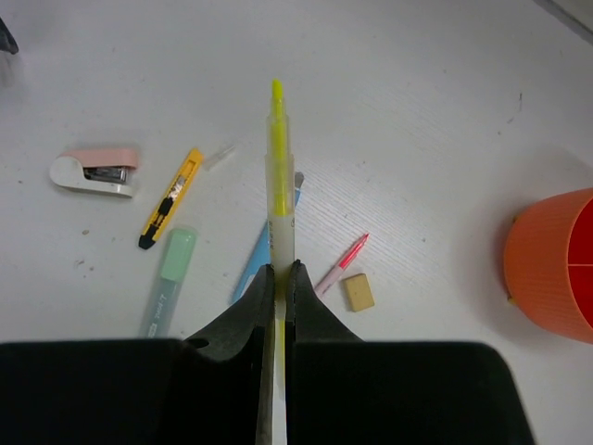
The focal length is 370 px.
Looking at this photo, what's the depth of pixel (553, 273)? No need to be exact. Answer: 309 mm.
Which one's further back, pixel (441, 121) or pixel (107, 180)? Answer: The more distant is pixel (441, 121).
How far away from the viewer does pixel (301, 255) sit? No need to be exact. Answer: Maybe 355 mm.
